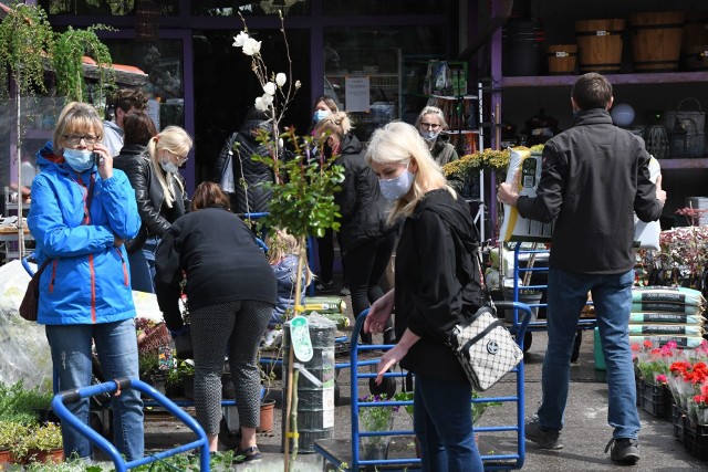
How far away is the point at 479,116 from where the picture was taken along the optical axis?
2080 centimetres

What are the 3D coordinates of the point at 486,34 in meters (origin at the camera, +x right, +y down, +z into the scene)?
(1.32, -2.01, 20.05)

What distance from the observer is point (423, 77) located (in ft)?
75.1

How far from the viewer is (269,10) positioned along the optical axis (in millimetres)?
22518

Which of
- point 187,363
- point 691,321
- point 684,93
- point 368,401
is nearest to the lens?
point 368,401

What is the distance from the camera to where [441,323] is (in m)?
7.86

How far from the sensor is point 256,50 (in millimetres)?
9355

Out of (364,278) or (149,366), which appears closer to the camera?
(149,366)

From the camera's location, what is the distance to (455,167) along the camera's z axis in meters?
16.1

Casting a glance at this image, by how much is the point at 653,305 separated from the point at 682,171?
8.46 metres

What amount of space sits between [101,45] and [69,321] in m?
6.53

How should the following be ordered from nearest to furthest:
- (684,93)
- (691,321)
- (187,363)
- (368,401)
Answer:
1. (368,401)
2. (187,363)
3. (691,321)
4. (684,93)

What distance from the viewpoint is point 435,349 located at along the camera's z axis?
26.3 feet

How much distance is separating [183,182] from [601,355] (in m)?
3.33

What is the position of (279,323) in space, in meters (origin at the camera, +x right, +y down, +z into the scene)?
(-0.49, 0.57, 13.14)

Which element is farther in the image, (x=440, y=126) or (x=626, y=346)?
(x=440, y=126)

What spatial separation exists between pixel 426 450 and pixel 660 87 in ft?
50.0

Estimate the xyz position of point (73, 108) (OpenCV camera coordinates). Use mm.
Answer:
(-1325, -601, 9488)

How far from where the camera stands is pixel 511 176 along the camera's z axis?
39.4 ft

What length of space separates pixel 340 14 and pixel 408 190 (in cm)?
1466

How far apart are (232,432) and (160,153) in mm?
2187

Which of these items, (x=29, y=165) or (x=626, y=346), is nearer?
(x=626, y=346)

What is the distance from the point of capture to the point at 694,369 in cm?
1203
